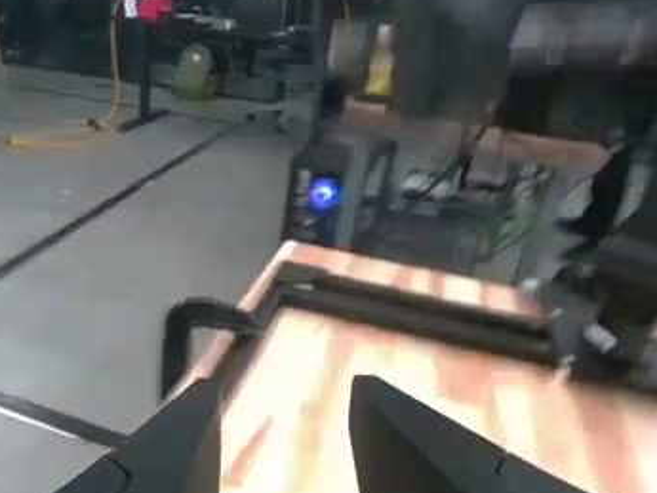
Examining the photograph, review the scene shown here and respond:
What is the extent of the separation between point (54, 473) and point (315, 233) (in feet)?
4.805

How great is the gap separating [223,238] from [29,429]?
5.054 ft

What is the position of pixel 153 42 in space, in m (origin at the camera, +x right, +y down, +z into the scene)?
(-1.386, -1.603, 4.818)

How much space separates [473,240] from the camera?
291.6 cm

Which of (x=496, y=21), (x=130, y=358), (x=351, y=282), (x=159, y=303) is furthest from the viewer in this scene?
(x=159, y=303)

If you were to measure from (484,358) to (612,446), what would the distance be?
150 mm

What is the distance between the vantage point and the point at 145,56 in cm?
474.0

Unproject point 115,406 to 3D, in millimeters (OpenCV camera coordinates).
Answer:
(-655, 492, 1799)

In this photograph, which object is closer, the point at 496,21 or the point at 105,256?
the point at 496,21

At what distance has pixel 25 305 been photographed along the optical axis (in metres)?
2.212

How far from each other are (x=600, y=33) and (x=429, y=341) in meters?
0.528

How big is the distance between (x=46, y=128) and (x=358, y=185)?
3131 mm

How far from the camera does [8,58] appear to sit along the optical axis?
511.9 cm

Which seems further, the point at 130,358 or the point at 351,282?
the point at 130,358

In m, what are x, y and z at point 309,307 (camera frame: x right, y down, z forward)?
(-0.025, 0.073, 0.733)

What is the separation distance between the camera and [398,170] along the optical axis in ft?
10.778

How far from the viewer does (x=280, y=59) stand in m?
5.092

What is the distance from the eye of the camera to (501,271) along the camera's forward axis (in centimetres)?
273.0

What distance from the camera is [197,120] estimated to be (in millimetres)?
5061

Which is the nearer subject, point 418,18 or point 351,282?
point 418,18

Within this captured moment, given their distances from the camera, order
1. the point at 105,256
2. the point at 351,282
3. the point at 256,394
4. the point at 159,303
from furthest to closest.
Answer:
the point at 105,256
the point at 159,303
the point at 351,282
the point at 256,394

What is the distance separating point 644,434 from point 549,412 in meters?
0.084

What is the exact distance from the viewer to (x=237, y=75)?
5.203 m
